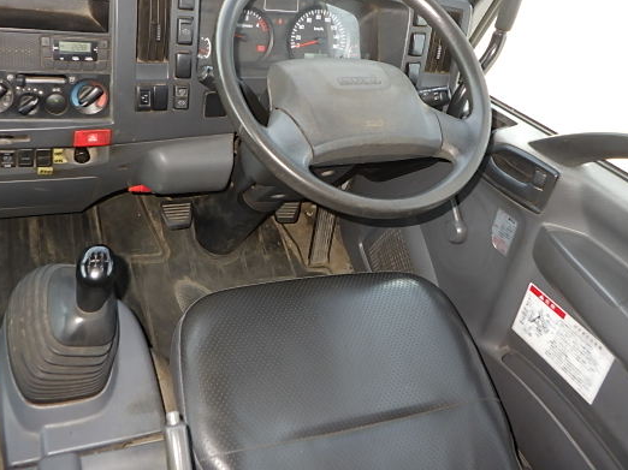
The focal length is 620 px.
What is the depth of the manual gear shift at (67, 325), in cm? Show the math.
Opposite edges: (85, 249), (84, 399)
True span: about 21.2 cm
Apparent span = sqrt((85 - 84)^2 + (399 - 249)^2) = 150 px
Depth = focal length * true span / apparent span = 620 * 21.2 / 150 = 87.6 cm
